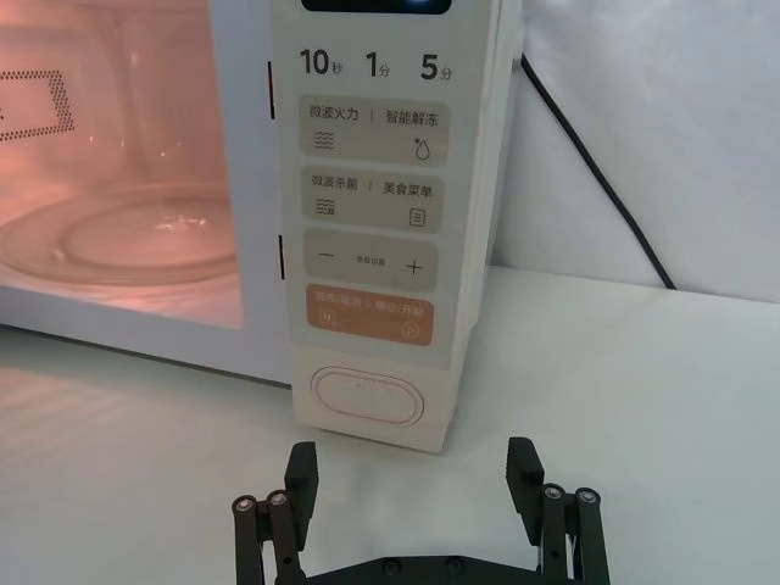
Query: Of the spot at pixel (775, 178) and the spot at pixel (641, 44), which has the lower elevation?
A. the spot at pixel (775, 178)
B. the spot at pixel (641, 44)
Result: A
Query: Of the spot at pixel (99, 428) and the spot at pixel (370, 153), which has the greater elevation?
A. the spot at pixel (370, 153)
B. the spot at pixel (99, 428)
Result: A
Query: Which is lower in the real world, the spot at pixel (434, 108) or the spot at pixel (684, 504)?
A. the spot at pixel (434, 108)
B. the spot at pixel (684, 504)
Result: B
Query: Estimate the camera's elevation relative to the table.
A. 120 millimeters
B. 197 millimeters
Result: B
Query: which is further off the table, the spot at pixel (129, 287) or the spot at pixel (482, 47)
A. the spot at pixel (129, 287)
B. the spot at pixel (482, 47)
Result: B
